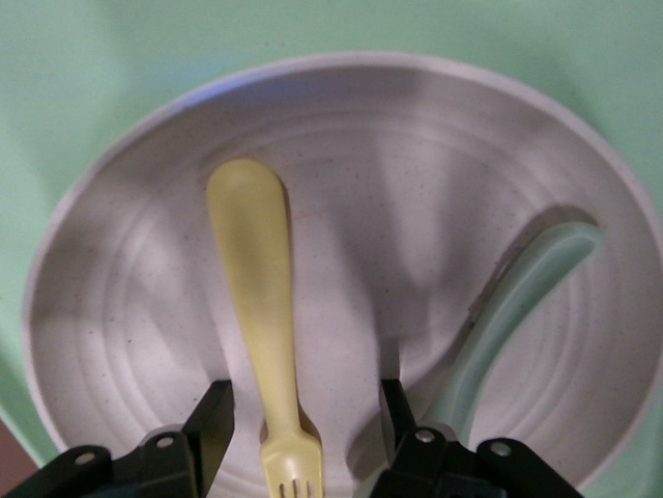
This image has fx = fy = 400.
Question: Give a pixel on the fork, and its distance along the optical axis in m. It may not be in the frame, in which case answer 'unknown'.
Answer: <259, 281>, 0.123 metres

Question: How much distance separates the camera from the surface at <531, 44>? Tell me briefly.
Answer: Estimated at 0.110 metres.

